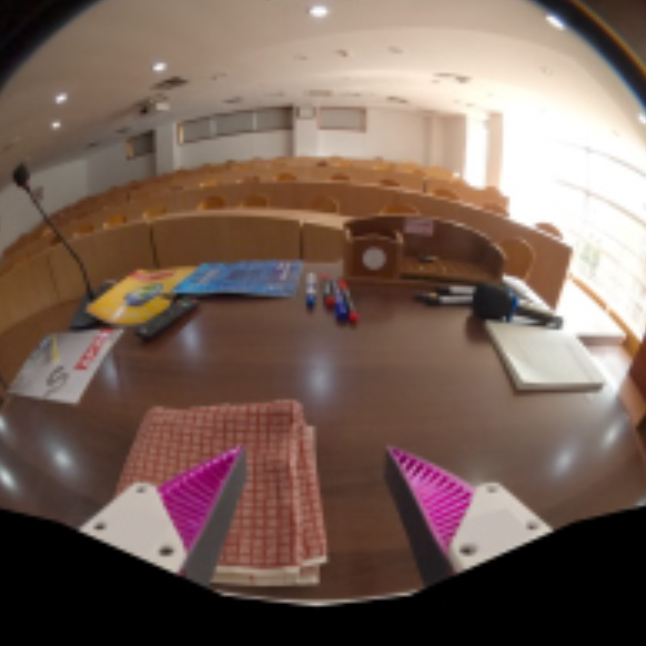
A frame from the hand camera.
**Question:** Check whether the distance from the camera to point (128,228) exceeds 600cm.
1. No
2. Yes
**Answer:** 1.

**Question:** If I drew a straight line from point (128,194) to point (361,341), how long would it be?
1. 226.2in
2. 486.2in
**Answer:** 1.

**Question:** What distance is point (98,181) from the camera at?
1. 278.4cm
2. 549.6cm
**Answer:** 2.

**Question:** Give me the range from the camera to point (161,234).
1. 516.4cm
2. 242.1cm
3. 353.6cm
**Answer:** 2.

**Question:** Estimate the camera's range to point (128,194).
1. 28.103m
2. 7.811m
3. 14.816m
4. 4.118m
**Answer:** 4.

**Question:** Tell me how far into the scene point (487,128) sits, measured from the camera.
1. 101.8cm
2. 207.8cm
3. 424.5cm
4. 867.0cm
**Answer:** 3.

